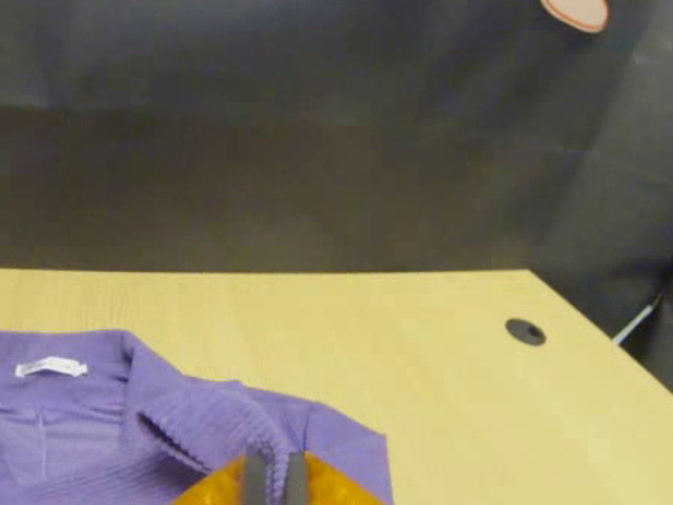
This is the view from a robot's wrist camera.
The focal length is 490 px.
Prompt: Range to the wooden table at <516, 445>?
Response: About 0.376m.

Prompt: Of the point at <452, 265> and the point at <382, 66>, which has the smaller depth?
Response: The point at <382, 66>.

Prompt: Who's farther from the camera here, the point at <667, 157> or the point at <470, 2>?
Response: The point at <667, 157>.

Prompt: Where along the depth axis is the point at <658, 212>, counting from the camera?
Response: About 0.727m.

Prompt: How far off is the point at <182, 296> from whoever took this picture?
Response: About 0.468m.

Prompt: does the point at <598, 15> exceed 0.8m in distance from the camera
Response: No.

